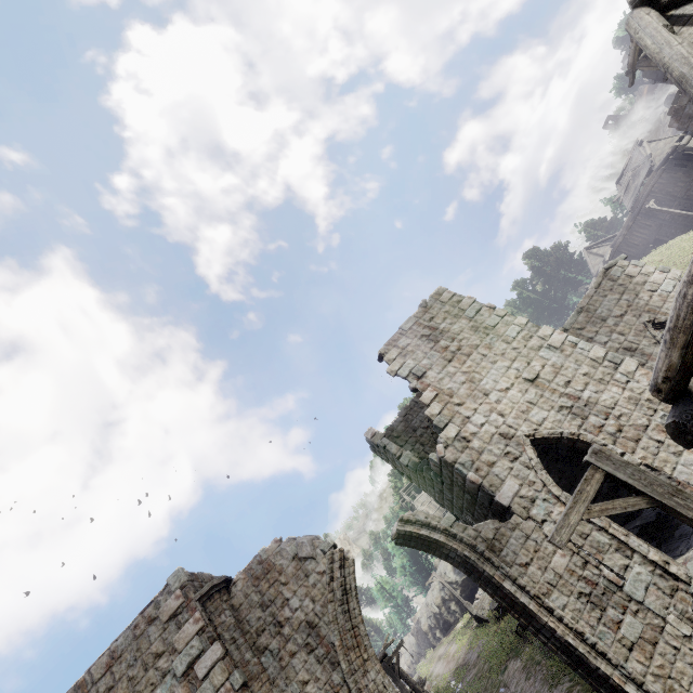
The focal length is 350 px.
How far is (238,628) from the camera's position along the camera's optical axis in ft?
28.7

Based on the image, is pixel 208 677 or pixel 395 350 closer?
pixel 208 677

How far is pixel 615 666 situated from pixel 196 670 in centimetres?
898

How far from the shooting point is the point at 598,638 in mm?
7227

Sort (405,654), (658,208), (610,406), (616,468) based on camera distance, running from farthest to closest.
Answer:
1. (405,654)
2. (658,208)
3. (610,406)
4. (616,468)

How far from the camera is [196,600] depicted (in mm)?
9039

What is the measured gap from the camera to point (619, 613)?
7.38m

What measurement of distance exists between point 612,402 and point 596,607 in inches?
207

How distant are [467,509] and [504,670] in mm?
12343

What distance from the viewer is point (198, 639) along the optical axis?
27.8 feet

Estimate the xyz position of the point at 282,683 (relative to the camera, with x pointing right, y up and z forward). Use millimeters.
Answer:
(-1480, -7746, 7957)

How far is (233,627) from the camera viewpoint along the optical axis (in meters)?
8.71

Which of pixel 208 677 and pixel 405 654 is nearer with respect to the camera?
pixel 208 677

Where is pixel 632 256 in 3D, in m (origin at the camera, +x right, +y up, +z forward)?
(32.57, 10.28, 39.41)

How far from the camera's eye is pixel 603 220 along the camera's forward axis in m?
64.5

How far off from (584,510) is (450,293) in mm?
10278

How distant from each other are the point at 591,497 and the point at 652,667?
544cm

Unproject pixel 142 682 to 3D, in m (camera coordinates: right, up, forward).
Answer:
(-4.87, -8.03, 8.27)

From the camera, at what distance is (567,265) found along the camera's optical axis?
58.4 metres

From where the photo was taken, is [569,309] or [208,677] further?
[569,309]

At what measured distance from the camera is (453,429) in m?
10.6

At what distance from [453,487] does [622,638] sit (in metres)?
5.06

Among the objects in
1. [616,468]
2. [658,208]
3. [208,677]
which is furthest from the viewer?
[658,208]
